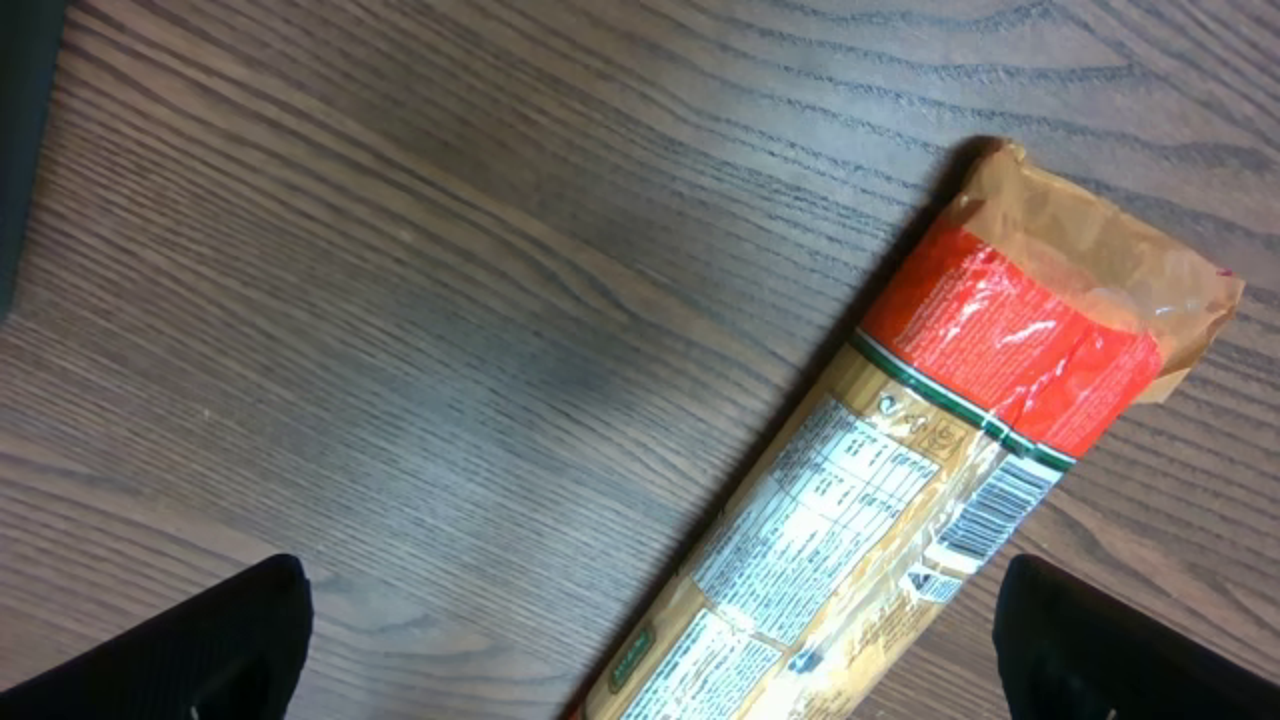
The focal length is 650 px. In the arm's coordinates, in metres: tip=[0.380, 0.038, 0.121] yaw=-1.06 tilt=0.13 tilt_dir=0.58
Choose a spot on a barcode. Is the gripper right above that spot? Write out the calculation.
Barcode: pixel (1011, 493)
Going straight down, the gripper lands at: (641, 337)
Error right in the image ~ 0.116 m
Error up in the image ~ -0.040 m
Image right, in the arm's axes = (cos(yaw), sin(yaw)) = (cos(-1.06), sin(-1.06)) = (0.489, -0.872)
Image up, in the arm's axes = (-sin(yaw), cos(yaw)) = (0.872, 0.489)
Move = error right * image right + error up * image up = 0.116 * (0.489, -0.872) + (-0.040) * (0.872, 0.489) = (0.022, -0.121) m
New position = tip + move = (0.380, 0.038) + (0.022, -0.121) = (0.402, -0.083) m
Length of the move = sqrt(0.022**2 + (-0.121)**2) = 0.123 m
Lined up (within 0.02 m)? 0.123 >= 0.02, so no
